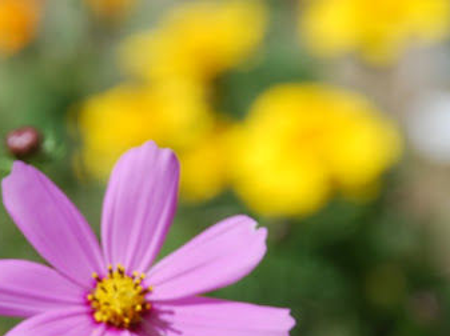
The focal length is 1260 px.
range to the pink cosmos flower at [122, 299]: 11 inches.
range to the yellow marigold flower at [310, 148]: 18 inches.
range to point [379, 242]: 20 inches.
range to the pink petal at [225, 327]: 11 inches.
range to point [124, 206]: 11 inches.
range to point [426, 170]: 23 inches.
